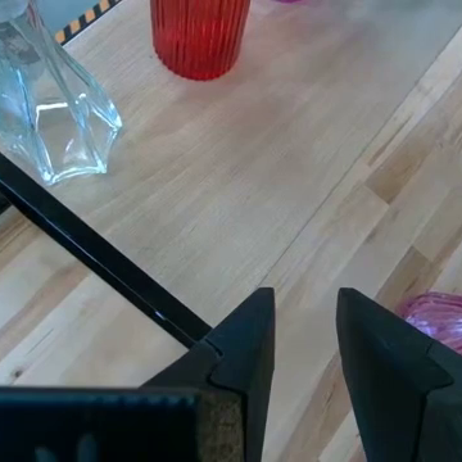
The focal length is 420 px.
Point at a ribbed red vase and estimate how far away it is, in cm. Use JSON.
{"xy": [198, 26], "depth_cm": 24.1}
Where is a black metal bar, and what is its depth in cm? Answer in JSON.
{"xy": [27, 194], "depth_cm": 21.2}
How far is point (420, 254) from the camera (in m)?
0.450
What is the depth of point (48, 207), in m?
0.212
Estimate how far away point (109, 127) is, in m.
0.253
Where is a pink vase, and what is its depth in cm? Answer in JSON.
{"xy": [457, 320], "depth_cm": 35.4}
